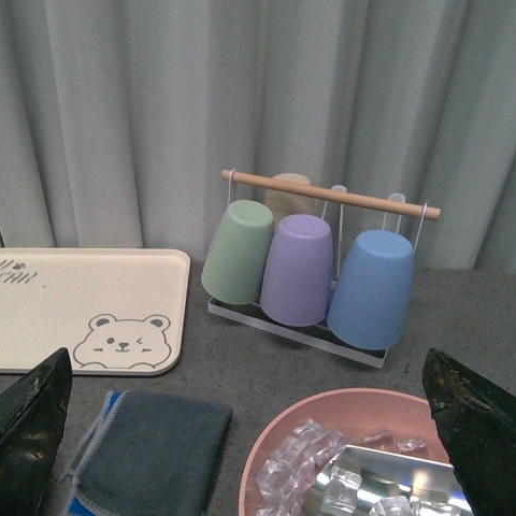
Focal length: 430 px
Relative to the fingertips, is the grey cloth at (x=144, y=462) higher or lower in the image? lower
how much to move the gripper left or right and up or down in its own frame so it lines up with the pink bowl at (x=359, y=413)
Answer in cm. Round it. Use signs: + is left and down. -11, 20
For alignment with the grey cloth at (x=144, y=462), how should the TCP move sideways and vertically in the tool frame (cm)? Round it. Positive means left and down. 6, 26
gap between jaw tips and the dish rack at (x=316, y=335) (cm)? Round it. 43
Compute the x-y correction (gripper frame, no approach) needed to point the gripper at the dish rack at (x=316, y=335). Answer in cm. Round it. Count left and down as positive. -12, 26
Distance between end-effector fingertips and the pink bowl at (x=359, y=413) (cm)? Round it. 27
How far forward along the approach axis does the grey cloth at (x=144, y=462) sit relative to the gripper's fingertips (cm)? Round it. 16
